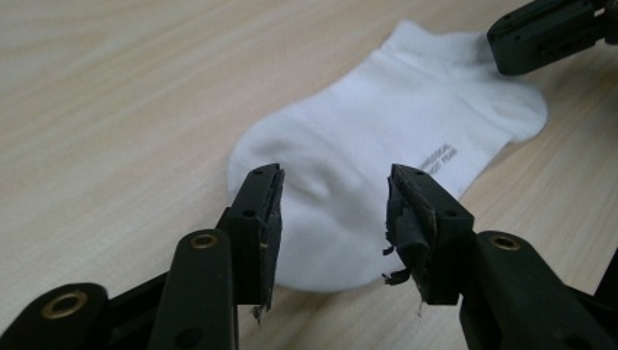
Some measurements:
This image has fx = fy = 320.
How much further from the lens than the point at column 163, row 269 is the point at column 120, row 37?
4.7 cm
Give a pixel on the sock, and its distance along the optical axis in cm.
column 363, row 166, 14.0 cm
what is distance between the point at column 64, row 231 and the point at column 369, row 311
11.4 cm
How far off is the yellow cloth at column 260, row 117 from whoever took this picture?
yellow cloth not visible
